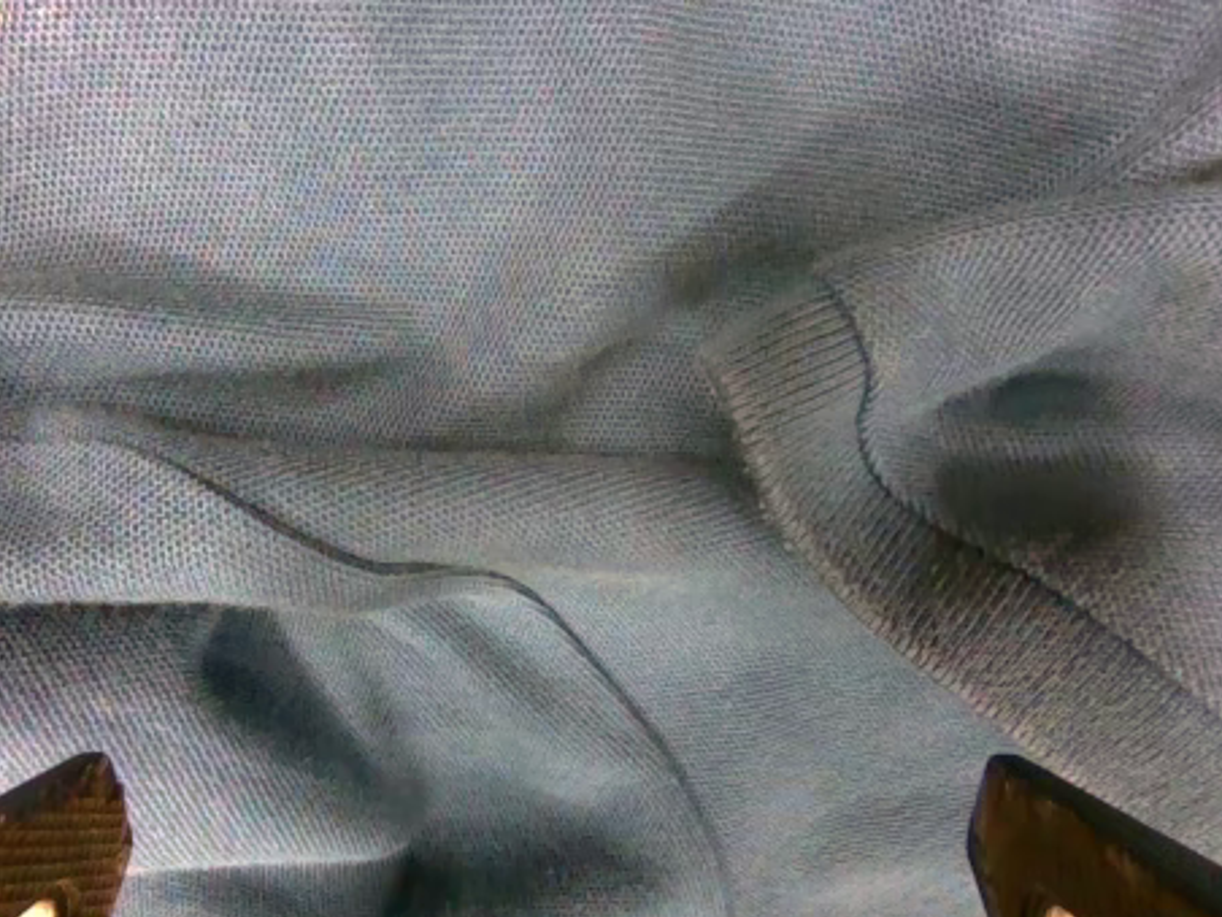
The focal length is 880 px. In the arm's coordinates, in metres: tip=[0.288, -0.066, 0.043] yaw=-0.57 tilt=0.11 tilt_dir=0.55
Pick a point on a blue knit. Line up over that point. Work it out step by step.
Blue knit: at (582, 463)
Where the gripper would land: (536, 580)
Offset right in the picture ~ 0.007 m
Offset up in the picture ~ 0.020 m
Picture right, in the arm's axes = (cos(yaw), sin(yaw)) = (cos(-0.57), sin(-0.57)) = (0.842, -0.540)
Picture up, in the arm's axes = (-sin(yaw), cos(yaw)) = (0.540, 0.842)
Move = offset right * picture right + offset up * picture up = 0.007 * (0.842, -0.540) + 0.020 * (0.540, 0.842) = (0.017, 0.013) m
New position = tip + move = (0.288, -0.066) + (0.017, 0.013) = (0.305, -0.053) m
Length of the move = sqrt(0.017**2 + 0.013**2) = 0.021 m
Lined up already (within 0.02 m)? 0.021 >= 0.02, so no
